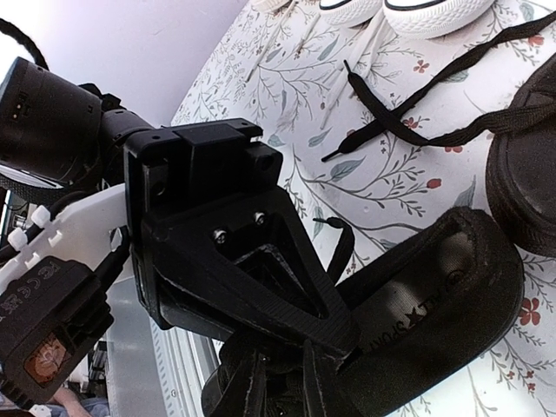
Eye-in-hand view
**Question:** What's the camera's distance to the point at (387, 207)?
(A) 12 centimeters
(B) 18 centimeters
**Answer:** (B) 18 centimeters

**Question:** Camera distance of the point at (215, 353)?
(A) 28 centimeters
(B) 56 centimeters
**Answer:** (A) 28 centimeters

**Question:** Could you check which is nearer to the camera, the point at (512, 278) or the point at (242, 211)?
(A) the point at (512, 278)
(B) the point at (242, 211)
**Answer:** (A) the point at (512, 278)

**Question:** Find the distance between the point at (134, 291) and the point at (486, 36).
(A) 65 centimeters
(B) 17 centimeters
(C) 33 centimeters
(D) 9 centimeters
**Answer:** (A) 65 centimeters

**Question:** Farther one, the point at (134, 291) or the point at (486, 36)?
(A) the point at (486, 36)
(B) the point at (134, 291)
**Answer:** (B) the point at (134, 291)

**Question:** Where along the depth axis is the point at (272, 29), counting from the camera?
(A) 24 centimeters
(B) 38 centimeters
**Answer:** (B) 38 centimeters

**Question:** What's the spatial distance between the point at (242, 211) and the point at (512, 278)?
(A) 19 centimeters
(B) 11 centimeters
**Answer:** (B) 11 centimeters

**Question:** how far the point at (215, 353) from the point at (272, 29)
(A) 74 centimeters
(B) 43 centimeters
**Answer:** (B) 43 centimeters

